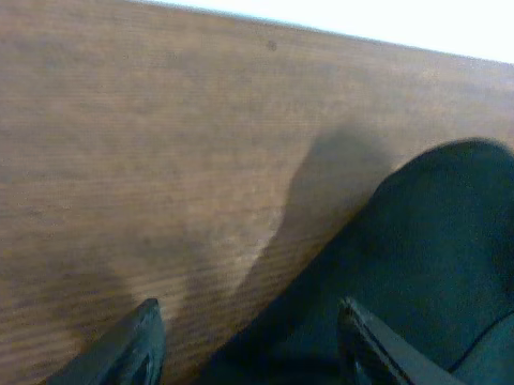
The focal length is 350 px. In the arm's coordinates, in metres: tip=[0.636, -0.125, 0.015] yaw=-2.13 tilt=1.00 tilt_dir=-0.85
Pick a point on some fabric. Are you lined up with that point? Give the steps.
Fabric: pixel (459, 256)
Going straight down, the gripper lands at: (225, 324)
Offset right in the image ≈ 0.080 m
Offset up in the image ≈ 0.025 m
Image right, in the arm's axes = (cos(yaw), sin(yaw)) = (cos(-2.13), sin(-2.13)) = (-0.531, -0.848)
Image up, in the arm's axes = (-sin(yaw), cos(yaw)) = (0.848, -0.531)
Move = offset right × image right + offset up × image up = 0.080 × (-0.531, -0.848) + 0.025 × (0.848, -0.531) = (-0.021, -0.081) m
New position = tip + move = (0.636, -0.125) + (-0.021, -0.081) = (0.615, -0.206) m
Length of the move = √((-0.021)² + (-0.081)²) = 0.084 m
Lined up (within 0.02 m)? 0.084 ≥ 0.02, so no
